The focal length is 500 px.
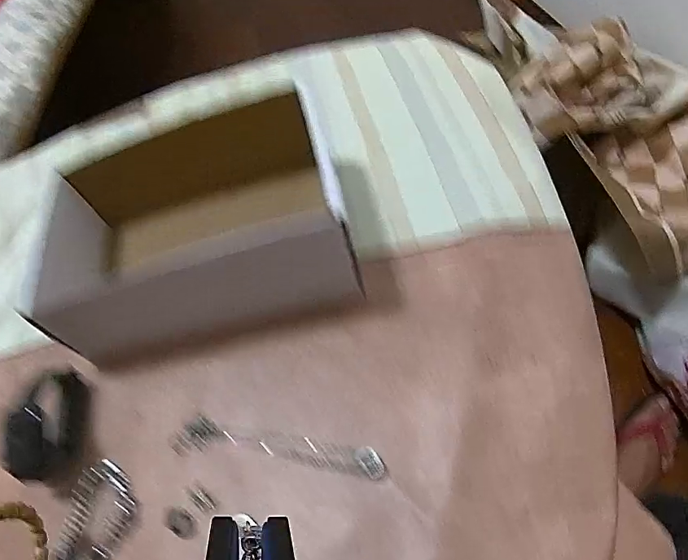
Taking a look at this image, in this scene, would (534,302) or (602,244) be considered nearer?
(534,302)

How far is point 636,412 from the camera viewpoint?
591 mm

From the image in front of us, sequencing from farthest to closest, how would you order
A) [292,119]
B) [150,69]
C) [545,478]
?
[150,69] → [292,119] → [545,478]

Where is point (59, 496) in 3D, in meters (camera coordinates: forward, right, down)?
(0.246, -0.171, 0.125)

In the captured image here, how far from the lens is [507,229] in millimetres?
298

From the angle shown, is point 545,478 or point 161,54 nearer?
point 545,478

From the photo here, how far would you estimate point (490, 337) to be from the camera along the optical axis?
26.1cm

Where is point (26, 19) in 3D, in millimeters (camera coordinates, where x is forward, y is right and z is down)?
(781, -588, -583)

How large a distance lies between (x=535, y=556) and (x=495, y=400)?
0.260 ft

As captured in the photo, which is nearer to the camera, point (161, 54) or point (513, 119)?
point (513, 119)

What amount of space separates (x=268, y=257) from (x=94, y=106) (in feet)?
4.699

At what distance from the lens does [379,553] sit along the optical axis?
20.8cm

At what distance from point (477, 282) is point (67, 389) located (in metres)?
0.248

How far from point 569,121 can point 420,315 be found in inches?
18.71

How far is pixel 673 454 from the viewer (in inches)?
22.16

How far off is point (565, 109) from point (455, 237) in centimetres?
43.1

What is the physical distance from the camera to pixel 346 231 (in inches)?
9.39

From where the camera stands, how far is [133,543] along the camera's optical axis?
0.225 m

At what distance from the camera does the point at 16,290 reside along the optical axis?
34.2 centimetres

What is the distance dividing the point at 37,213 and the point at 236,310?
0.255m

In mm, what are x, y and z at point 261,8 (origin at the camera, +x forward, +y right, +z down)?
(1501, -220, -928)

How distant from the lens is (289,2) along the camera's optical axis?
58.68 inches

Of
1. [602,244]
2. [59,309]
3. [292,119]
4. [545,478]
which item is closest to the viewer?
[545,478]
